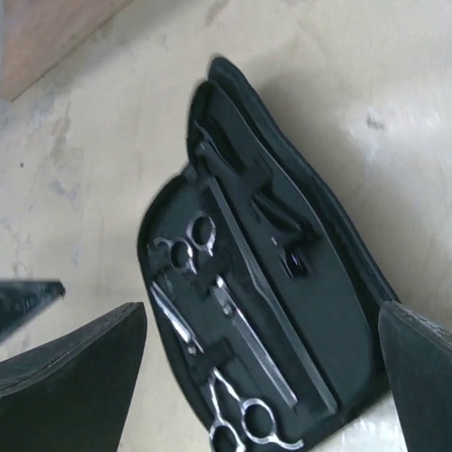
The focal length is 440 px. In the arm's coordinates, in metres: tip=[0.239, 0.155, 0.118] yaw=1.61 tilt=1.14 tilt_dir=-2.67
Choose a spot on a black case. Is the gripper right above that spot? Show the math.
Black case: pixel (246, 180)
Where the gripper would land: (363, 313)
Error right in the image ≈ -0.071 m
Error up in the image ≈ 0.075 m
Image right, in the arm's axes = (cos(yaw), sin(yaw)) = (cos(1.61), sin(1.61)) = (-0.039, 0.999)
Image up, in the arm's axes = (-sin(yaw), cos(yaw)) = (-0.999, -0.039)
Move = error right · image right + error up · image up = -0.071 · (-0.039, 0.999) + 0.075 · (-0.999, -0.039) = (-0.072, -0.074) m
Goal = tip + move = (0.239, 0.155) + (-0.072, -0.074) = (0.167, 0.081) m
Length of the move = √((-0.072)² + (-0.074)²) = 0.103 m
Lined up (within 0.02 m)? 0.103 ≥ 0.02, so no
